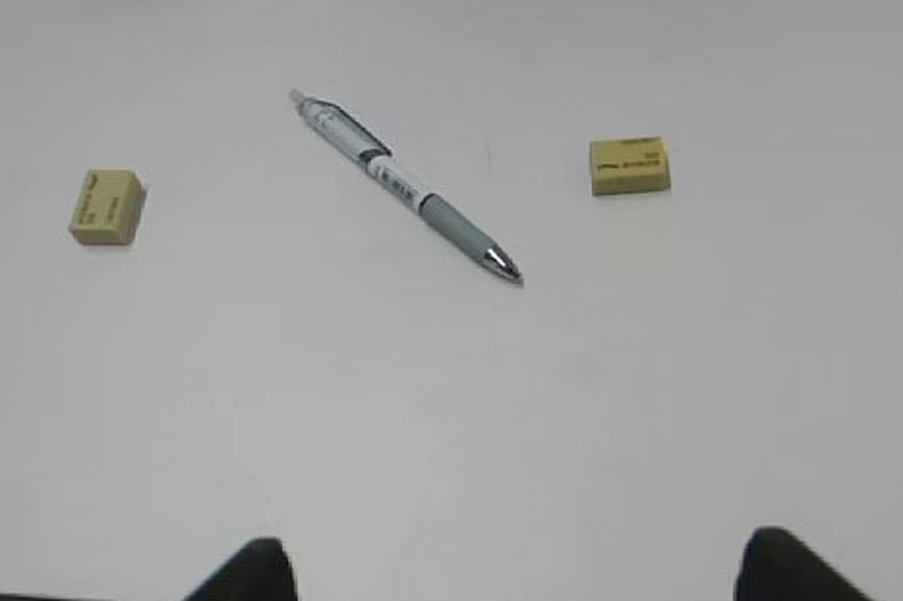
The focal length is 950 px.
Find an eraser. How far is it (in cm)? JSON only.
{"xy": [629, 165], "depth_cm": 40.5}
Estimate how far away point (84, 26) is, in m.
0.472
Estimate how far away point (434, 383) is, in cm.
37.3
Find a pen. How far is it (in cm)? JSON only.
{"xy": [327, 120], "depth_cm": 42.8}
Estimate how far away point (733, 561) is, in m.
0.336
